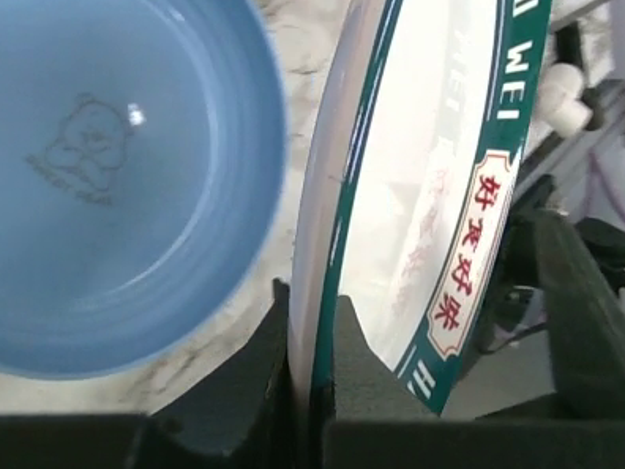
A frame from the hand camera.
Question: How much deeper does the spot at pixel 144,311 sit in the image than the spot at pixel 343,116? I need it in millimeters. Format: JSON
Answer: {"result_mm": 214}

Question: How much deeper does the spot at pixel 467,169 sit in the image than the spot at pixel 415,228? I need it in millimeters. Format: JSON
Answer: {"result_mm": 32}

Question: nearer the camera? the spot at pixel 565,357 or the spot at pixel 538,106
Format: JSON
Answer: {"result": "spot at pixel 565,357"}

Question: Compute the depth of the blue plate at 52,136 in camera coordinates. I need it in millimeters. Format: JSON
Answer: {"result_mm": 262}

